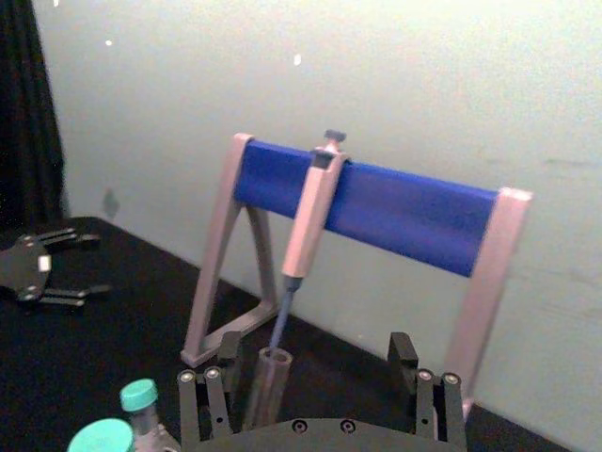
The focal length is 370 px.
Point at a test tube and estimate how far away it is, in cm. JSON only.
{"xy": [275, 360], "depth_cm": 20.5}
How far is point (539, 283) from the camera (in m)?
0.37
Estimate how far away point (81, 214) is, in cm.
90.7
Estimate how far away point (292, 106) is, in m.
0.48
